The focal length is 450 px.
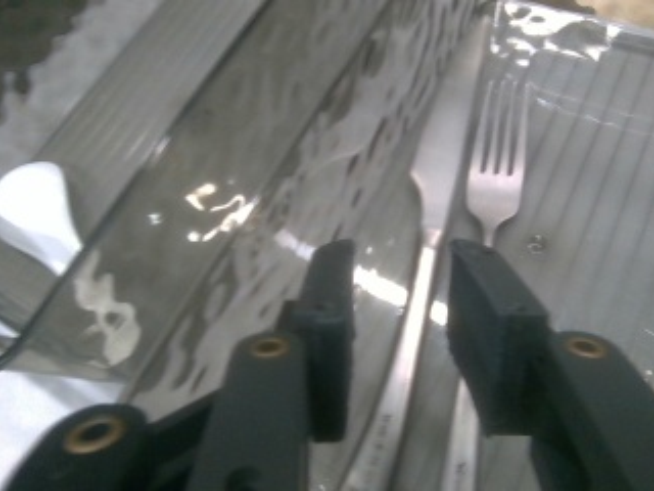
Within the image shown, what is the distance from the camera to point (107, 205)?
0.24 m

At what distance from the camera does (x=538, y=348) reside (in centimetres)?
6.9

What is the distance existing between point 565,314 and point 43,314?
17.6 centimetres

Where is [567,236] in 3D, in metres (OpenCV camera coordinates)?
(0.100, -0.004, 0.177)

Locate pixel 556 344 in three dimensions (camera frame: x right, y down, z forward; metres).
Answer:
(0.036, 0.016, 0.067)

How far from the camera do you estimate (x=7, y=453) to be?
0.20 m

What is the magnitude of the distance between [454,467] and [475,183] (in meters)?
0.12

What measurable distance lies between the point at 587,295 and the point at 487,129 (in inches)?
3.44

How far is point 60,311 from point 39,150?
17.2 cm

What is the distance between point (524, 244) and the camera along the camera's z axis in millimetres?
180

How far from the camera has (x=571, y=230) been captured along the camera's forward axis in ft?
0.58

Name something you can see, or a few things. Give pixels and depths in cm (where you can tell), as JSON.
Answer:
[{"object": "bin wall", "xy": [360, 154]}, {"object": "fork", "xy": [497, 162], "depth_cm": 19.6}]

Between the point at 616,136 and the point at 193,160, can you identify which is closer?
the point at 193,160

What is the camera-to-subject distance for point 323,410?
7.8 cm

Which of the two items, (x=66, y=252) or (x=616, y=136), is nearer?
(x=616, y=136)

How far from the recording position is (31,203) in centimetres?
22.5

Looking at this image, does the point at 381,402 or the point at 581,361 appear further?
the point at 381,402

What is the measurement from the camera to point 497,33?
224 mm
